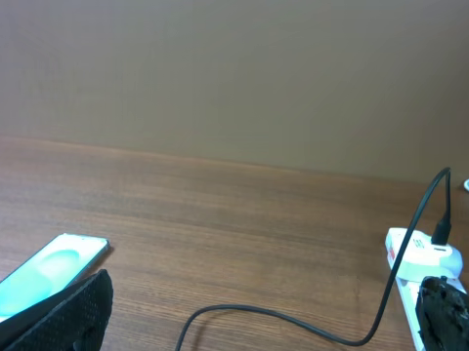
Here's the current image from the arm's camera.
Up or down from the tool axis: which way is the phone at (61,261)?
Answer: down
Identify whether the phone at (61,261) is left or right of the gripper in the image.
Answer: left
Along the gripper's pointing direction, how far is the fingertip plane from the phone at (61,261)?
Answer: 0.203 m
